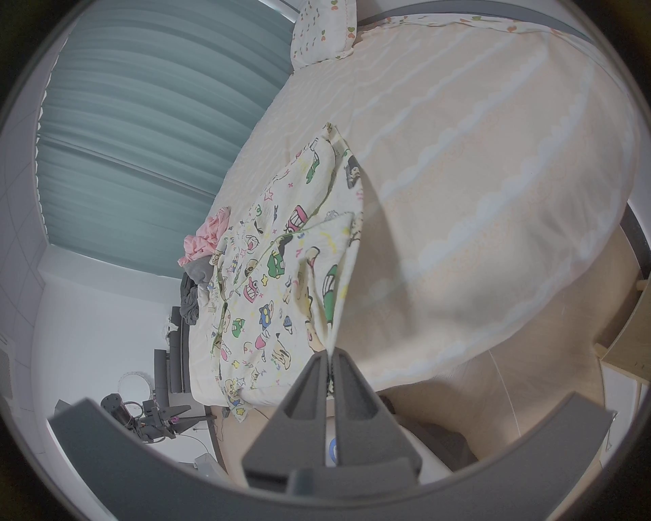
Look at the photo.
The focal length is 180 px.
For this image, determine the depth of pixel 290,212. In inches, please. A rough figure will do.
10in
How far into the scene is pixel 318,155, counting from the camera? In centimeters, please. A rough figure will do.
22cm
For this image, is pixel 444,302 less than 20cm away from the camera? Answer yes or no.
yes
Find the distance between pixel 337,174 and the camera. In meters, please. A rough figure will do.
0.23m
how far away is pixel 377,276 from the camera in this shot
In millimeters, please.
153mm
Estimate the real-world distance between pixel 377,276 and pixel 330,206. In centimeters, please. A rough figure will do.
12cm
